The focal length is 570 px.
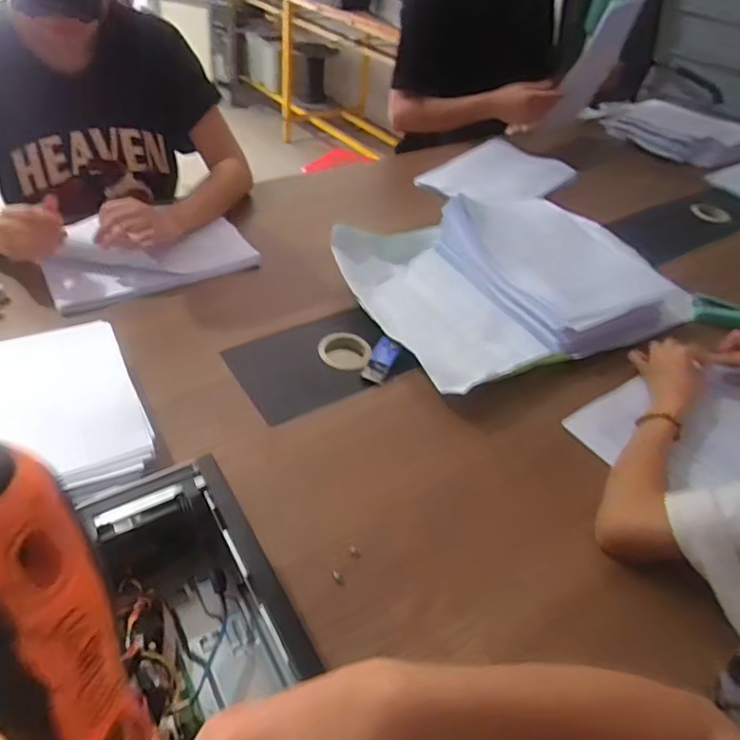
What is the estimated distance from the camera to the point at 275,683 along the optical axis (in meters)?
0.46

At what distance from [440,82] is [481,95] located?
19.0 cm

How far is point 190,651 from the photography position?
1.528 ft

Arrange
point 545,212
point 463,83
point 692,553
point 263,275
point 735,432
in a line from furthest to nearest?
point 463,83 → point 545,212 → point 263,275 → point 735,432 → point 692,553

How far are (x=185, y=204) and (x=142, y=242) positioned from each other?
0.11 metres

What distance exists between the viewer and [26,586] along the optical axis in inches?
3.69

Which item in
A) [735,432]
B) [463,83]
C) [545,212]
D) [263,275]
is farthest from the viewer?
[463,83]

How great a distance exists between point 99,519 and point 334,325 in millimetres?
410

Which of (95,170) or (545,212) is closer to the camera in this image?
(95,170)

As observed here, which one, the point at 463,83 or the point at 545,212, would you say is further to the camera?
the point at 463,83

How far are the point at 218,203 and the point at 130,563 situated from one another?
0.66 m

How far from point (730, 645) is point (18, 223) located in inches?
35.89

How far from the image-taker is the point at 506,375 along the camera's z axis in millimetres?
695

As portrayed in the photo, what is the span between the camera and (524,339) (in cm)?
83.9

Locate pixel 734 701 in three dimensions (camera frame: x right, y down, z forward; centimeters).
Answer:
(44.5, 40.4, 72.8)

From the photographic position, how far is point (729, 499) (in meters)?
0.53

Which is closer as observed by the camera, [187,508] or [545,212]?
[187,508]

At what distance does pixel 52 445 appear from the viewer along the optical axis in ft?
1.79

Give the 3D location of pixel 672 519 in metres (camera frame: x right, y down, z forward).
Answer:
(0.280, 0.138, 0.545)

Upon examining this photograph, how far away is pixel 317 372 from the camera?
73.6cm

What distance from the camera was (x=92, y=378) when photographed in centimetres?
59.9

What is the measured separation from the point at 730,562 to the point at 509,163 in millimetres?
904

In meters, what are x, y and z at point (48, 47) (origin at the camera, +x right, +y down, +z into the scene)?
(-0.509, -0.512, 0.863)
